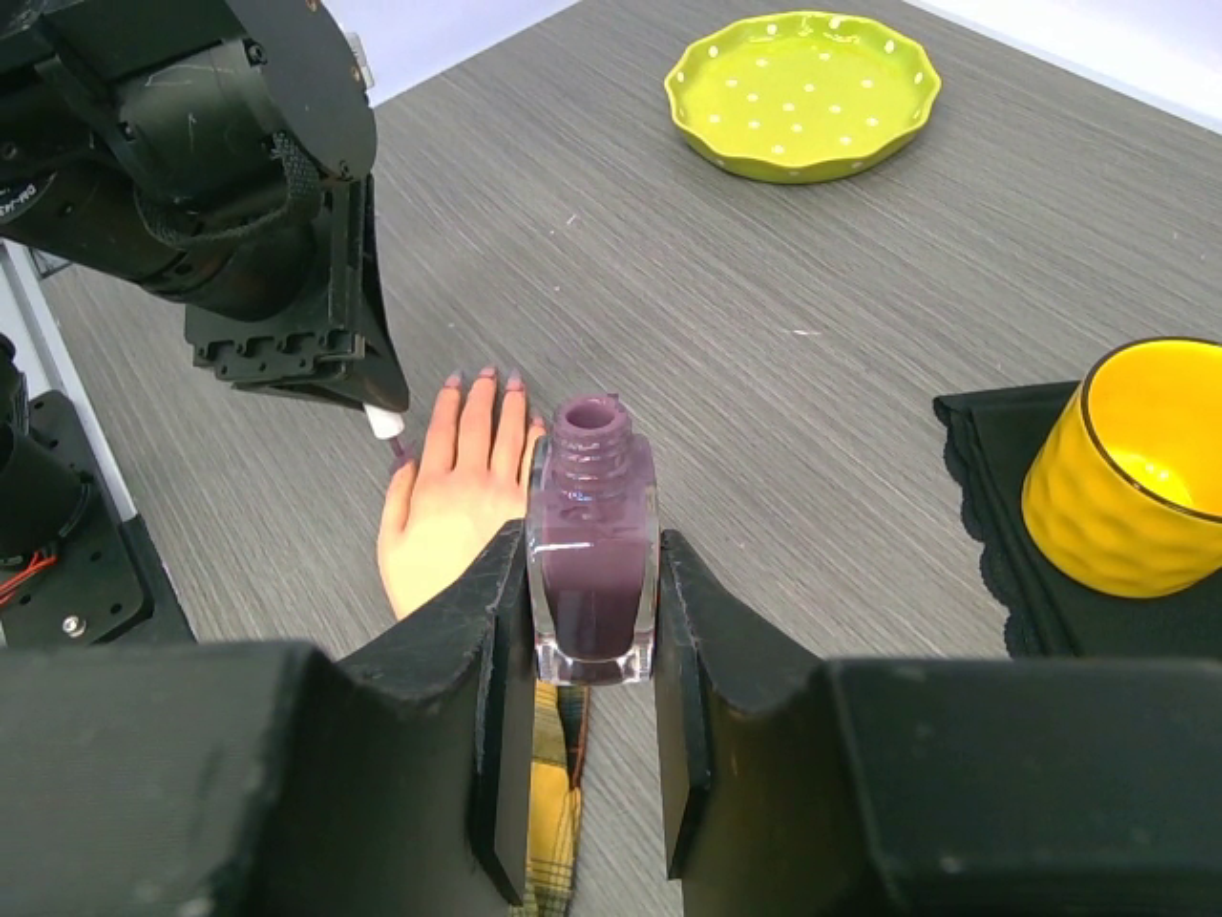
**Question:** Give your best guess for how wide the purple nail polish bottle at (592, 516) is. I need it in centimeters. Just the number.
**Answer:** 2.0

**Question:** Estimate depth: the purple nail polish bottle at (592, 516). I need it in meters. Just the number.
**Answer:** 0.112

